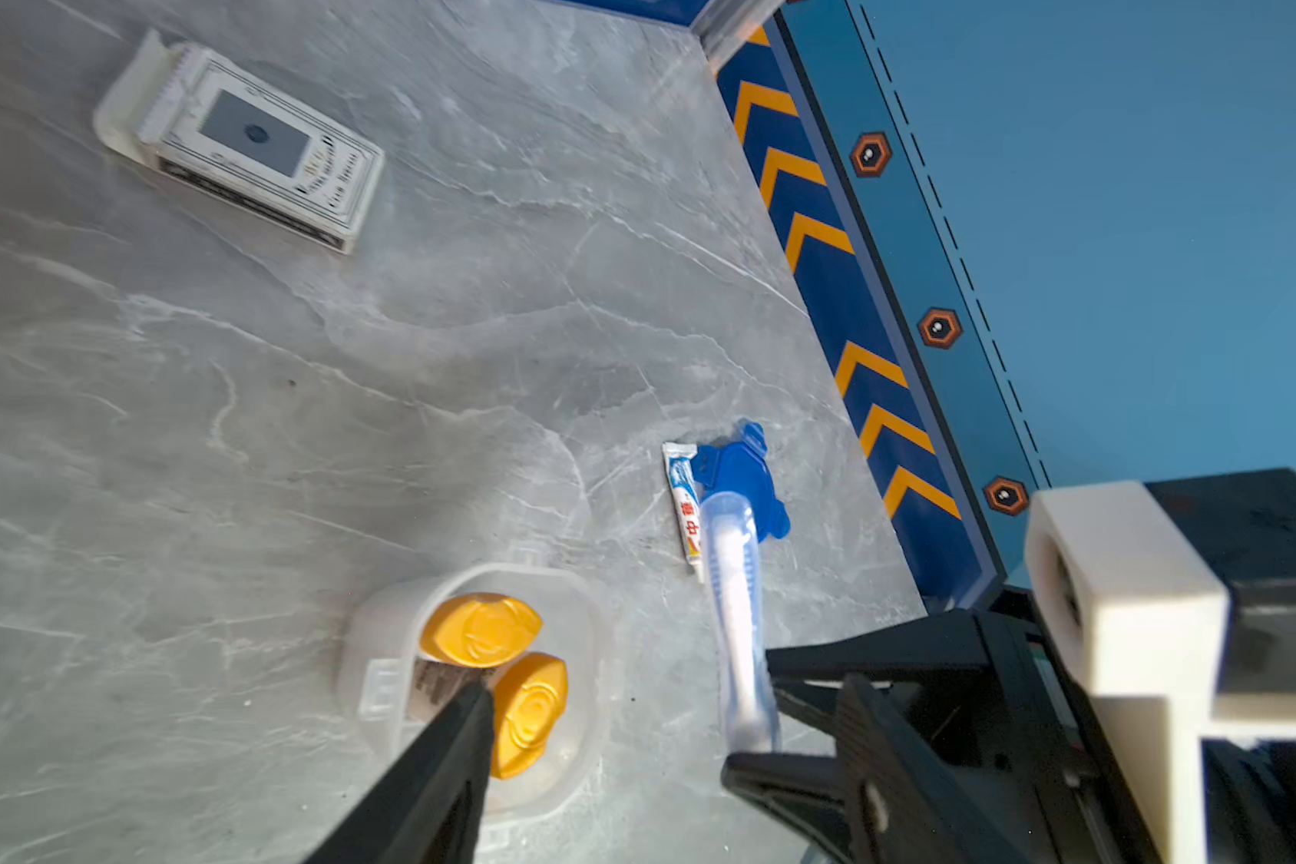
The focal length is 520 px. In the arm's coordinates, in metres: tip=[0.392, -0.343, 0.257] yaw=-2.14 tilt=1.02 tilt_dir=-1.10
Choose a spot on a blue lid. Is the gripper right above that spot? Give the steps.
Blue lid: pixel (728, 468)
Going straight down, the gripper lands at: (454, 666)
Offset right in the picture ≈ 0.248 m
Offset up in the picture ≈ 0.129 m
Picture right, in the arm's axes = (cos(yaw), sin(yaw)) = (cos(-2.14), sin(-2.14)) = (-0.539, -0.842)
Picture up, in the arm's axes = (-sin(yaw), cos(yaw)) = (0.842, -0.539)
Move = offset right × picture right + offset up × picture up = 0.248 × (-0.539, -0.842) + 0.129 × (0.842, -0.539) = (-0.025, -0.278) m
New position = tip + move = (0.392, -0.343) + (-0.025, -0.278) = (0.367, -0.621) m
Length of the move = √((-0.025)² + (-0.278)²) = 0.279 m
Lined up (within 0.02 m)? 0.279 ≥ 0.02, so no
